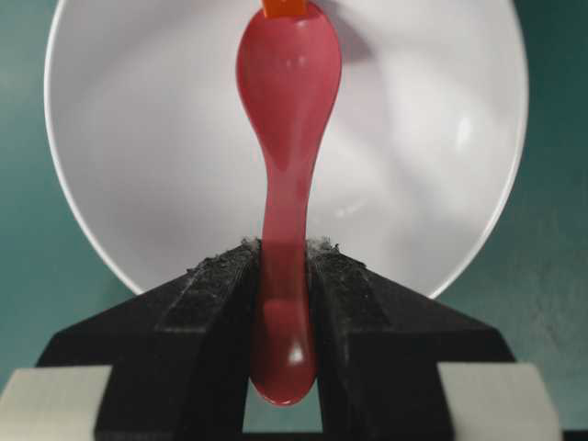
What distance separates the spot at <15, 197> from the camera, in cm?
Its depth is about 29.0cm.
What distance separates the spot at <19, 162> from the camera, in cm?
Its depth is about 28.3cm.
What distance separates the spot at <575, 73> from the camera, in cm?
Its depth is about 22.5cm.
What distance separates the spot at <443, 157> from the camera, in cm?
Its depth is about 20.7cm.
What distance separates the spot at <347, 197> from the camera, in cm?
Its depth is about 24.0cm.
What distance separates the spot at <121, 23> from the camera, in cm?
Its depth is about 20.1cm.
